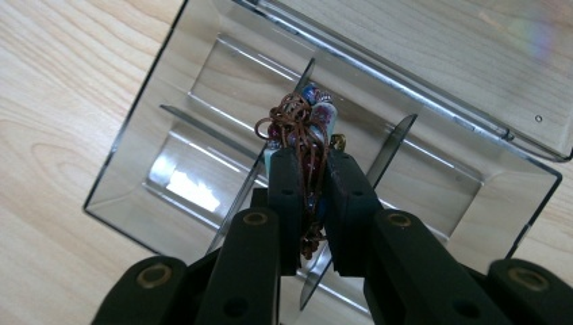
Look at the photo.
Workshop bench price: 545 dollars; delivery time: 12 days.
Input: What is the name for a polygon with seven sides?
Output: A heptagon
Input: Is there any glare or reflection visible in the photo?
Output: Yes, there is a bright white reflection in the clear box on the left side.
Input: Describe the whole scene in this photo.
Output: A black two-fingered gripper reaches over a clear plastic box with thin dividers, gripping a bundle of brown cord or chain with blue and purple bead-like pieces. The box sits on a light wood-grain surface, and its clear lid or another clear panel lies at the upper right.
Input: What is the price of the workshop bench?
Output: The workshop bench costs 545 dollars.
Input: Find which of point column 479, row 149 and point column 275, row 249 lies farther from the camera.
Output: point column 479, row 149
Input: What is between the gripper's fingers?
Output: A bundle of brown cord or chain with colourful bead-like pieces
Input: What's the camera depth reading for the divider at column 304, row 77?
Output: 16.9 centimeters
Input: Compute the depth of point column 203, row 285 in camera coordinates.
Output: 6.6 centimeters
